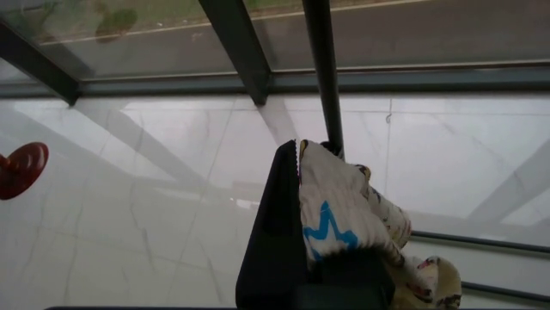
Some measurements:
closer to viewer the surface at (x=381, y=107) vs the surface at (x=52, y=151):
The surface at (x=381, y=107)
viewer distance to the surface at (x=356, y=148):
1.22 meters
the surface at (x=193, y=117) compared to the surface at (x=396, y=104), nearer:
The surface at (x=396, y=104)
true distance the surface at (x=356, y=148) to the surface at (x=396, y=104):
0.28 meters
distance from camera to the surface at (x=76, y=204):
1.54 meters
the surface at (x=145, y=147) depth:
1.58 meters
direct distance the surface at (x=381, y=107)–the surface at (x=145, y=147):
1.27 meters
